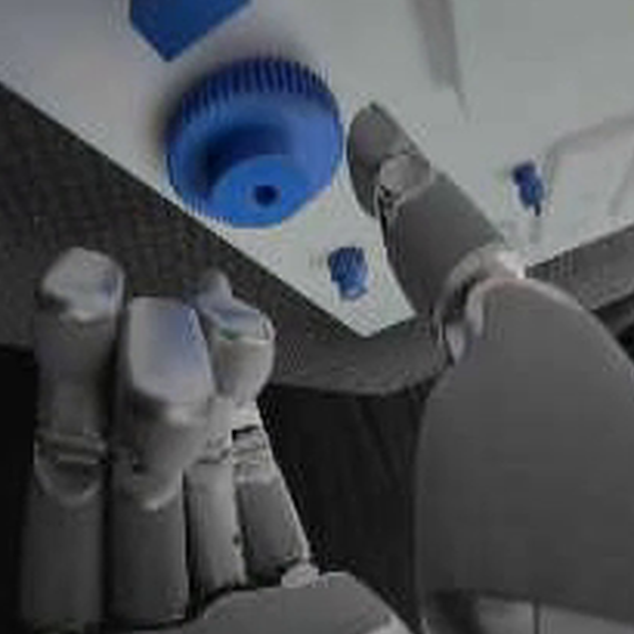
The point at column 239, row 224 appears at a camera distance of 144 mm.
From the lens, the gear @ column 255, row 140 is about 118 mm away.
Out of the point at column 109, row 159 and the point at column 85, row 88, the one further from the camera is the point at column 109, row 159.
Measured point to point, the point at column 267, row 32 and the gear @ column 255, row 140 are 26 mm apart.
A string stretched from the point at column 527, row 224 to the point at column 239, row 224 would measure 201 mm.
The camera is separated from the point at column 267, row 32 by 107 mm.
